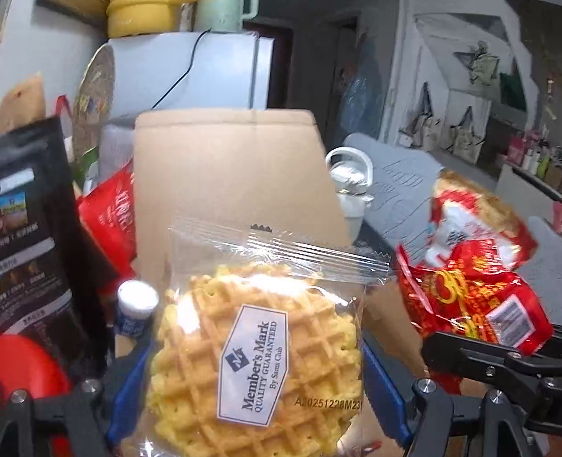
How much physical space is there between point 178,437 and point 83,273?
0.596ft

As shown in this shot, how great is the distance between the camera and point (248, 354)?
0.268 ft

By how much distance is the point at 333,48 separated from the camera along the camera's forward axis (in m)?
2.596

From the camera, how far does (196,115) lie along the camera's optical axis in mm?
297

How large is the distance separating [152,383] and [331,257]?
0.298 ft

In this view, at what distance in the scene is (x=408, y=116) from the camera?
1737mm

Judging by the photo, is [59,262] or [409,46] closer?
[59,262]

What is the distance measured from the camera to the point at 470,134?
1.939m

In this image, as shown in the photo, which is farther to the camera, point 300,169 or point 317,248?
point 300,169

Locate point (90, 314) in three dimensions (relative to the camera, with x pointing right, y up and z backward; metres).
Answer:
(-0.172, -0.075, -0.196)

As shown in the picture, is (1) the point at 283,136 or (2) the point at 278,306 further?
(1) the point at 283,136

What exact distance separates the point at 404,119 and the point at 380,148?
127.7 cm

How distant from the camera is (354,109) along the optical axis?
1.919 metres

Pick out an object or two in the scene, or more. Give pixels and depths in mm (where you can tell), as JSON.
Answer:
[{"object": "red bag", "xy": [476, 306], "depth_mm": 125}, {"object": "open cardboard box", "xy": [230, 176], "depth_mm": 282}, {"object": "black pouch", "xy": [7, 243]}, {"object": "yellow waffle", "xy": [257, 368], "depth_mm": 79}, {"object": "red lid", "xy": [20, 368]}]

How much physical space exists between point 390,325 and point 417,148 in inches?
75.48

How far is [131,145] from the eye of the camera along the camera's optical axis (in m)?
0.340

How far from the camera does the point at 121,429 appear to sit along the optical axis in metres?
0.052

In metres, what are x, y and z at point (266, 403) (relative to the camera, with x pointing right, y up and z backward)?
(-0.003, -0.055, -0.074)
